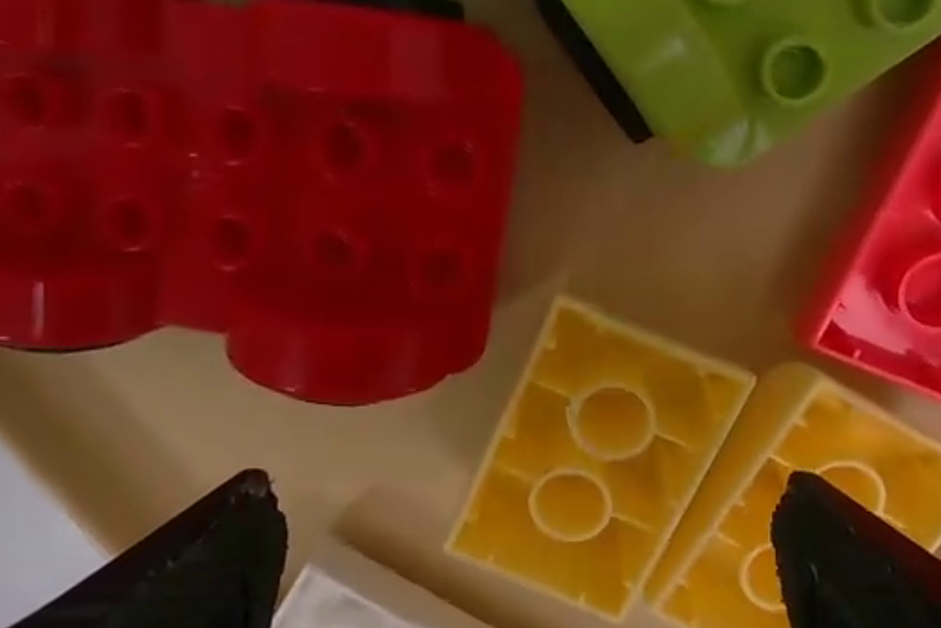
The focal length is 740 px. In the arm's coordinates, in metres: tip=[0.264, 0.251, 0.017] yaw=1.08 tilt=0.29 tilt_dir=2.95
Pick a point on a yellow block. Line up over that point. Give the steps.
Yellow block: pixel (620, 418)
Going straight down, the gripper lands at: (537, 436)
Offset right in the image ~ 0.013 m
Offset up in the image ~ 0.003 m
Image right, in the arm's axes = (cos(yaw), sin(yaw)) = (cos(1.08), sin(1.08)) = (0.471, 0.882)
Image up, in the arm's axes = (-sin(yaw), cos(yaw)) = (-0.882, 0.471)
Move = offset right * image right + offset up * image up = 0.013 * (0.471, 0.882) + 0.003 * (-0.882, 0.471) = (0.003, 0.013) m
Goal = tip + move = (0.264, 0.251) + (0.003, 0.013) = (0.267, 0.264) m
Distance to move = sqrt(0.003**2 + 0.013**2) = 0.013 m
Lined up already (within 0.02 m)? 0.013 < 0.02, so yes
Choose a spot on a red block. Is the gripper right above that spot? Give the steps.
Red block: pixel (277, 173)
Going straight down, the gripper lands at: (537, 436)
Offset right in the image ~ -0.036 m
Offset up in the image ~ 0.042 m
Image right, in the arm's axes = (cos(yaw), sin(yaw)) = (cos(1.08), sin(1.08)) = (0.471, 0.882)
Image up, in the arm's axes = (-sin(yaw), cos(yaw)) = (-0.882, 0.471)
Move = offset right * image right + offset up * image up = -0.036 * (0.471, 0.882) + 0.042 * (-0.882, 0.471) = (-0.054, -0.012) m
Goal = tip + move = (0.264, 0.251) + (-0.054, -0.012) = (0.210, 0.239) m
Distance to move = sqrt((-0.054)**2 + (-0.012)**2) = 0.055 m
Lined up (within 0.02 m)? 0.055 >= 0.02, so no
